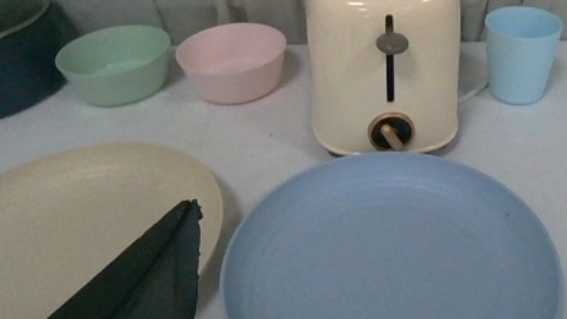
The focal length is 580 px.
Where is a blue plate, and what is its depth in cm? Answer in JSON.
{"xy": [391, 286], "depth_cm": 39.2}
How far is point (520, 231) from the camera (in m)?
0.417
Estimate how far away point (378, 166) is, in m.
0.476
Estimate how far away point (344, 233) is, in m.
0.433
